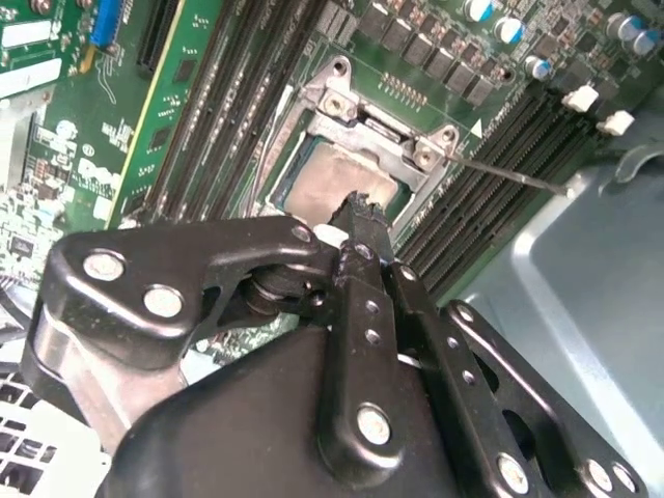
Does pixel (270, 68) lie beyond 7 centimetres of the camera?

yes

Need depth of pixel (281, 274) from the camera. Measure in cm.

That's 10.7 centimetres.

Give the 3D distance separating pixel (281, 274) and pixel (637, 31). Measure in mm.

Estimated: 161 millimetres.

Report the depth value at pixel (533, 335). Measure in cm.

About 17.6 centimetres from the camera.

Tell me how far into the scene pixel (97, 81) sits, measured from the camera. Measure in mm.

I'd estimate 171 millimetres.

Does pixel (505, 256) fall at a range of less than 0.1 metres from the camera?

no

